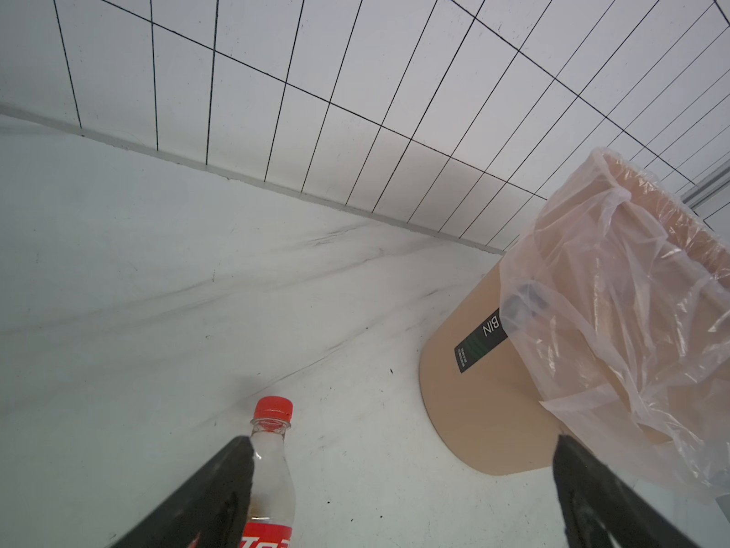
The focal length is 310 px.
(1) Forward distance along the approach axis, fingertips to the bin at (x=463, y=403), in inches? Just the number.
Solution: 6.4
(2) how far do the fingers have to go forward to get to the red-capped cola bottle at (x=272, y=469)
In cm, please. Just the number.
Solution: 7.8
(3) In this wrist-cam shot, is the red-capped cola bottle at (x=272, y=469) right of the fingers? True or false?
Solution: false
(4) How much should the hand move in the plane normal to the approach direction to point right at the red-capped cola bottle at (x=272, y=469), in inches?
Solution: left: 3.4, down: 5.2
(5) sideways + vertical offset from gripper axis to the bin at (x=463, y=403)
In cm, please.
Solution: right: 7.6, down: 16.5
